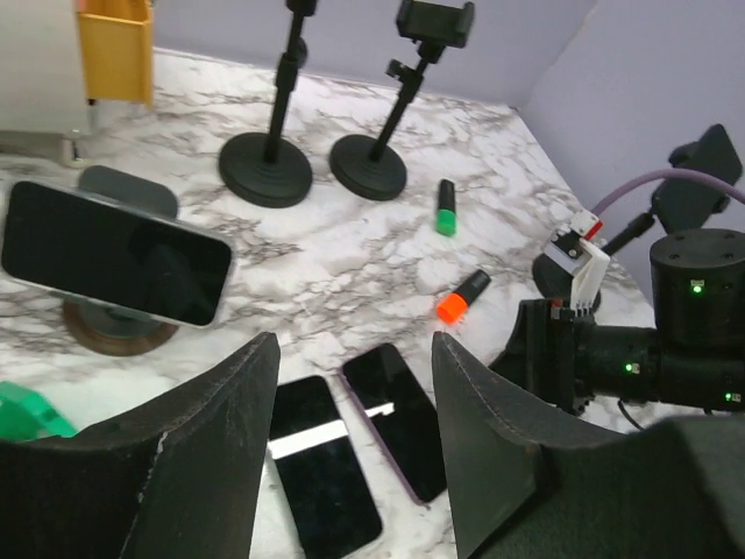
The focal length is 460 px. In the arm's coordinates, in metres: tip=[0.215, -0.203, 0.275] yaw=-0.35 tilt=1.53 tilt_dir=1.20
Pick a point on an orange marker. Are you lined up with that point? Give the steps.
Orange marker: at (456, 303)
Going straight down, the gripper lands at: (230, 504)
Gap right in the image ≈ 0.214 m
Gap up in the image ≈ 0.229 m
Image right, in the arm's axes = (cos(yaw), sin(yaw)) = (cos(-0.35), sin(-0.35)) = (0.939, -0.343)
Image up, in the arm's axes = (-sin(yaw), cos(yaw)) = (0.343, 0.939)
Move = gap right * image right + gap up * image up = 0.214 * (0.939, -0.343) + 0.229 * (0.343, 0.939) = (0.279, 0.142) m
Goal = tip + move = (0.215, -0.203) + (0.279, 0.142) = (0.494, -0.061) m
Length of the move = sqrt(0.279^2 + 0.142^2) = 0.313 m
Lined up (within 0.02 m)? 0.313 >= 0.02, so no
